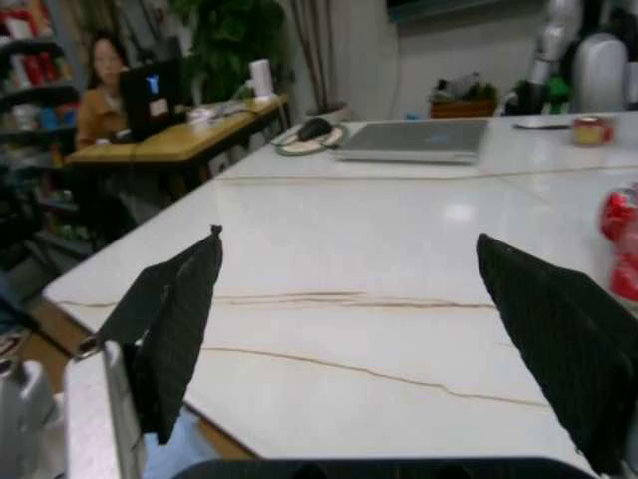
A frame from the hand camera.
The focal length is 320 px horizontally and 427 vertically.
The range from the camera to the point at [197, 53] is 258 centimeters.
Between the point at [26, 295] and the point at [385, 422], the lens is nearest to the point at [385, 422].
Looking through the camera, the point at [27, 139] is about 264 centimeters away.
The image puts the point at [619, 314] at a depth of 8 centimeters.
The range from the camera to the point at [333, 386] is 32 centimeters.
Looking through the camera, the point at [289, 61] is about 288 centimeters away.
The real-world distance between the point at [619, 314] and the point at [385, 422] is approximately 23 centimeters.
